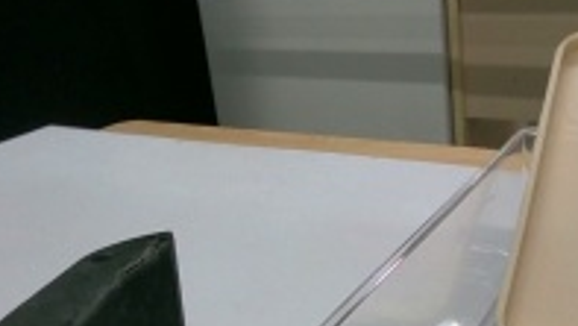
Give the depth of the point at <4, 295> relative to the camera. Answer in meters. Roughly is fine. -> 0.4 m
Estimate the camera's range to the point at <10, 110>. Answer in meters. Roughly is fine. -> 1.6 m
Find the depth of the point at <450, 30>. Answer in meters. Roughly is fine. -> 1.5 m
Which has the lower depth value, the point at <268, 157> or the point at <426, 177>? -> the point at <426, 177>
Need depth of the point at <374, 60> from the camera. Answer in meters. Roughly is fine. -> 1.6 m
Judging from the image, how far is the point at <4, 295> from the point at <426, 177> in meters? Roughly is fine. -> 0.3 m
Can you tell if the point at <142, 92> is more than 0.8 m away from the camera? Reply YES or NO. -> YES
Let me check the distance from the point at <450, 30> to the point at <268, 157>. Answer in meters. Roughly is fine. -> 1.1 m
